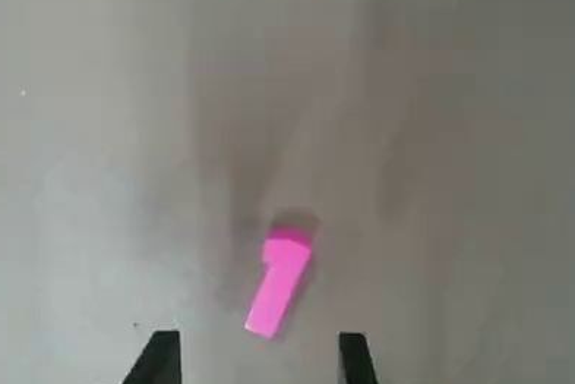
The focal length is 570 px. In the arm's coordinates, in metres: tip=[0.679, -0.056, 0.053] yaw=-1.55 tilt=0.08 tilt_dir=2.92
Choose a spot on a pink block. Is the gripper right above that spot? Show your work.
Pink block: at (286, 251)
Spot straight below the gripper: (271, 297)
Offset right in the image ≈ 0.005 m
Offset up in the image ≈ 0.017 m
Image right, in the arm's axes = (cos(yaw), sin(yaw)) = (cos(-1.55), sin(-1.55)) = (0.021, -1.000)
Image up, in the arm's axes = (-sin(yaw), cos(yaw)) = (1.000, 0.021)
Move = offset right × image right + offset up × image up = 0.005 × (0.021, -1.000) + 0.017 × (1.000, 0.021) = (0.017, -0.005) m
Target = tip + move = (0.679, -0.056) + (0.017, -0.005) = (0.696, -0.061) m
Distance to move = √(0.017² + (-0.005)²) = 0.018 m
Lined up (within 0.02 m)? 0.018 < 0.02, so yes
